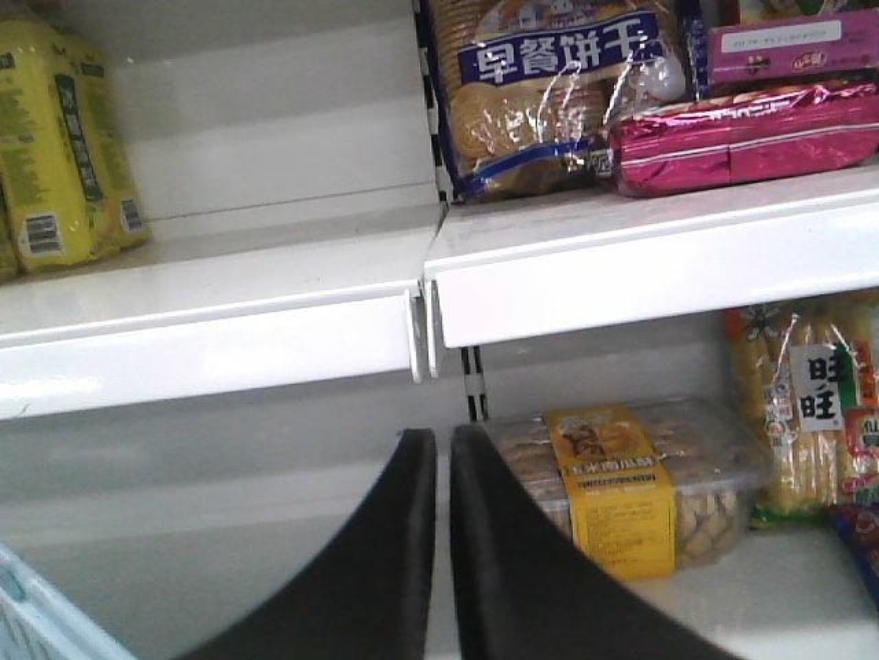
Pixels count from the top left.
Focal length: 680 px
In its own frame, the gripper should go toward the yellow label at pixel (621, 491) by 13.1 centimeters to the right and 22.1 centimeters down.
In its own frame, the gripper should go toward the light blue basket by 16.6 centimeters to the left and 15.9 centimeters down.
The yellow label at pixel (621, 491) lies ahead of the gripper tips, along the gripper axis, by 29.7 centimeters.
The fingertips would draw level with the light blue basket after a forward move of 12.2 centimeters.
